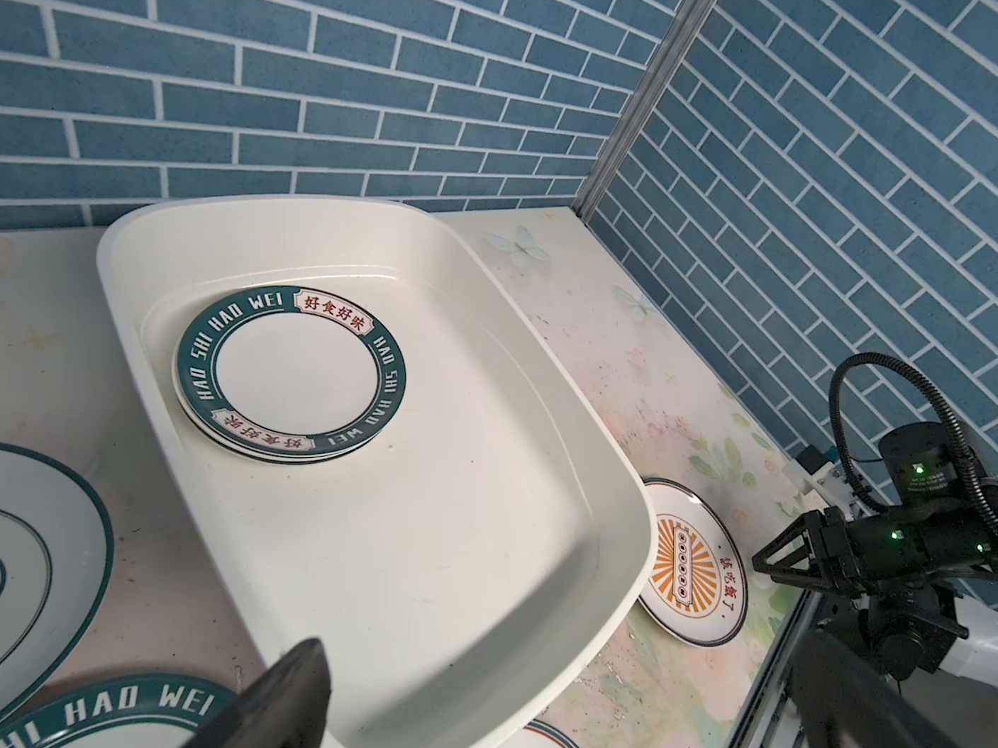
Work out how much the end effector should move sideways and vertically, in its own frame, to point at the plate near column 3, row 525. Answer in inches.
13.7 inches left, 4.8 inches down

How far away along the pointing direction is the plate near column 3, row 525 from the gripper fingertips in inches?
6.8 inches

